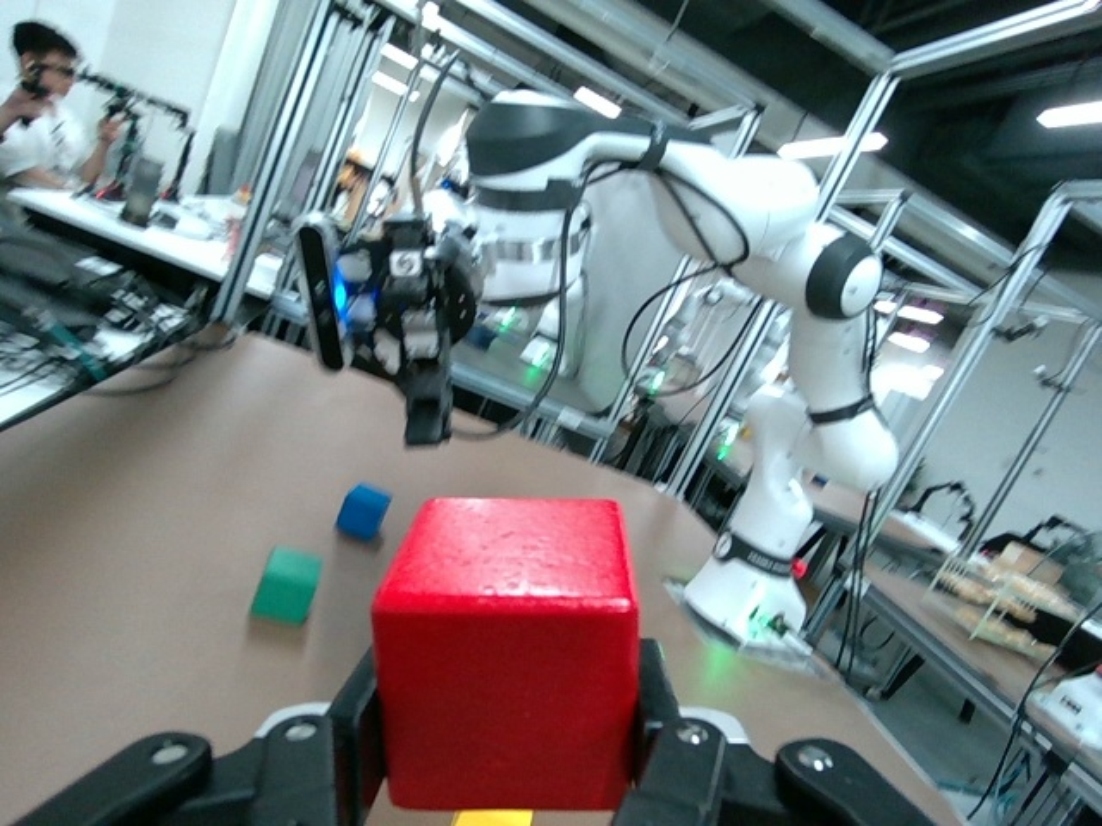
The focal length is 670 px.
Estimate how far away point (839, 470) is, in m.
0.97
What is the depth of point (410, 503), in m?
1.01
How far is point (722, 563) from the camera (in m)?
1.09
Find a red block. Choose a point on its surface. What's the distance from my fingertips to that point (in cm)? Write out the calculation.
Where the fingertips would meet: at (514, 672), depth ≈ 16.4 cm
Red block: at (507, 606), depth ≈ 12.5 cm
Forward = object depth − fingertip depth = 12.5 − 16.4 = -3.9 cm
Right of the fingertips ≈ 0.1 cm
Down from the fingertips ≈ -2.7 cm
Straight-line distance = √(forward² + right² + down²) = √((-3.9)² + 0.1² + (-2.7)²) = 4.7 cm
